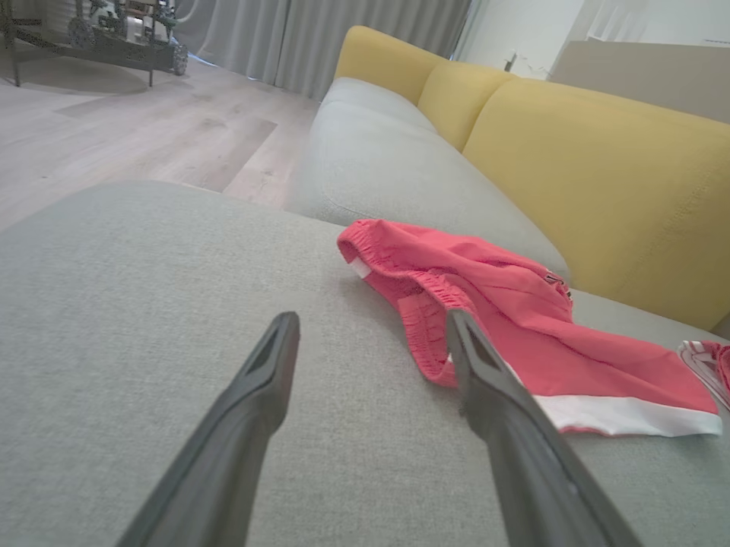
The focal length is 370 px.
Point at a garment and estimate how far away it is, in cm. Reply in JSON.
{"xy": [614, 386], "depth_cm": 30.0}
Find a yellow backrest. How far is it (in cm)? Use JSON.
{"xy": [664, 198], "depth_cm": 64.4}
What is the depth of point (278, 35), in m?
3.20
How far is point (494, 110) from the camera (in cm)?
141.7
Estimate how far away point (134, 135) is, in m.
1.43
